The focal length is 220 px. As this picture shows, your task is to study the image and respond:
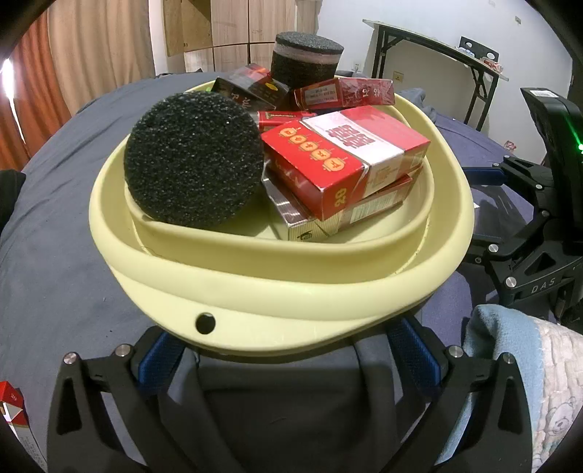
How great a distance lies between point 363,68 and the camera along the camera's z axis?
4.435 feet

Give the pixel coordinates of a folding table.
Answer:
[426, 43]

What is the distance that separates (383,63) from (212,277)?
2.024 meters

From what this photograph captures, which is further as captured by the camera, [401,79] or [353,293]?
[401,79]

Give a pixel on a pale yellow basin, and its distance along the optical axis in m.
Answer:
(255, 291), 0.064 m

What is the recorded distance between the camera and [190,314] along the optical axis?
64 millimetres

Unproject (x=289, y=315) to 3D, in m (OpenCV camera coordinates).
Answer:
(0.001, 0.023, 0.064)

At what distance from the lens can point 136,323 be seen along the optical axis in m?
0.096

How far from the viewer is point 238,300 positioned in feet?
0.210

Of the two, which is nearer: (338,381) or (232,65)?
(338,381)

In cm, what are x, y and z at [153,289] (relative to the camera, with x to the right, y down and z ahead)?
(-4.8, 1.8, 6.9)

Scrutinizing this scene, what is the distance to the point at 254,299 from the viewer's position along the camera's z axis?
0.064m

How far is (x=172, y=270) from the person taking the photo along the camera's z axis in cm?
6.8

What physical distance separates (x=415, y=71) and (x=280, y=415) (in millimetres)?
2105

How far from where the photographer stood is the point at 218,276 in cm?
6.5

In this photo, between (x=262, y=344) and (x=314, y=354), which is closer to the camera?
(x=262, y=344)

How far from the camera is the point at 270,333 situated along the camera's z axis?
62 millimetres

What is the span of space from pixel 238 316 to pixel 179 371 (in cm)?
5.5

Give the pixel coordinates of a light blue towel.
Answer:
(510, 346)

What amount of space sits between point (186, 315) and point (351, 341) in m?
0.076
